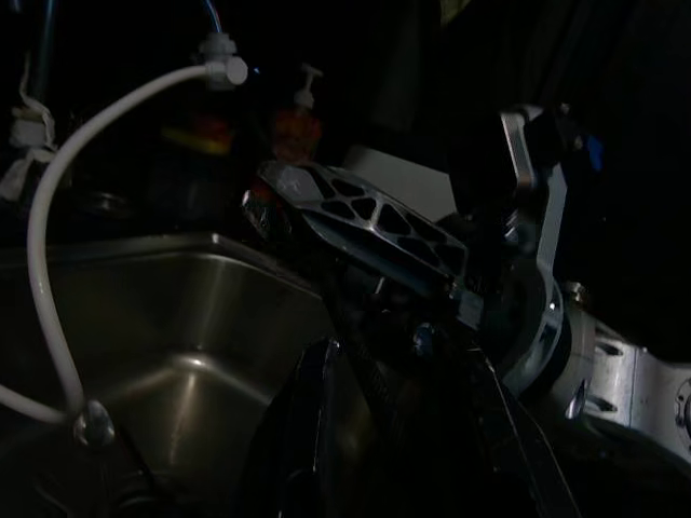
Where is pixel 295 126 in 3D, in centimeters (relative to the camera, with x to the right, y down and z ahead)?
(-8.9, -20.5, 69.9)

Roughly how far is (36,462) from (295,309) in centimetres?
33.7

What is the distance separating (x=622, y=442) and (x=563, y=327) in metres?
0.05

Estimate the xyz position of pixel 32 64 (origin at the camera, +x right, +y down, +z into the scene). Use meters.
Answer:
(-0.306, -0.183, 0.419)

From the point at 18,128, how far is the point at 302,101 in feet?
1.30

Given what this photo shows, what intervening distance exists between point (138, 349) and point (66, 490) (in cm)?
18.3

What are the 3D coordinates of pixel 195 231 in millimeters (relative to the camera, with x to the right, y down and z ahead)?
(-235, -35, 663)

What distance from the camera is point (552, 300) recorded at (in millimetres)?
145

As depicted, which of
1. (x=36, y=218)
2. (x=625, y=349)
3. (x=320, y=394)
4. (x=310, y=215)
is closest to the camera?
(x=320, y=394)

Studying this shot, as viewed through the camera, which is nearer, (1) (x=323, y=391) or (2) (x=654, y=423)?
(1) (x=323, y=391)

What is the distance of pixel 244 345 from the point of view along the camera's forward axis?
0.65 m

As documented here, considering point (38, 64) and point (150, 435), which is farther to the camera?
point (150, 435)

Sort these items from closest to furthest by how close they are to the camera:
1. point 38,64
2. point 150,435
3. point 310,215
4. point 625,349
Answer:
point 310,215 → point 625,349 → point 38,64 → point 150,435

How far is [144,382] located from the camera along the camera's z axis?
1.920 ft

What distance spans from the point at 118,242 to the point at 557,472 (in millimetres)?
559

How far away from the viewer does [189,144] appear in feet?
2.03

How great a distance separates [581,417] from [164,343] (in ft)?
1.92

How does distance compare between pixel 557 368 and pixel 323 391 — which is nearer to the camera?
pixel 323 391

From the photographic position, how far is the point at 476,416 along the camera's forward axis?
76 millimetres

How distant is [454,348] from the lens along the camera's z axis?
9.6 centimetres

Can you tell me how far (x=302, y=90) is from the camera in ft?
2.31

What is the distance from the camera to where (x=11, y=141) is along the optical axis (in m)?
0.42

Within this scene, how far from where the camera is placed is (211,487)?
505 millimetres
